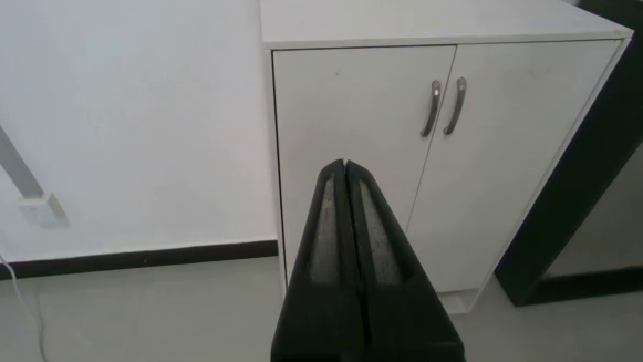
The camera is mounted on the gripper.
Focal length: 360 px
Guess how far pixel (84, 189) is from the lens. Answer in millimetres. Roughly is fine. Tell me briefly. Pixel (84, 189) lies at roughly 915 mm from the camera.
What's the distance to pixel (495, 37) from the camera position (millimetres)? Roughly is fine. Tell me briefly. From where the picture was taken, pixel (495, 37) is about 507 mm away.
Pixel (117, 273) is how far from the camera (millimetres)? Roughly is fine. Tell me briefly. From the lens, pixel (117, 273) is about 1095 mm away.
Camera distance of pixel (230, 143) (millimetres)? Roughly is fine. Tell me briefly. From the viewpoint of this photo, pixel (230, 143) is 890 mm away.
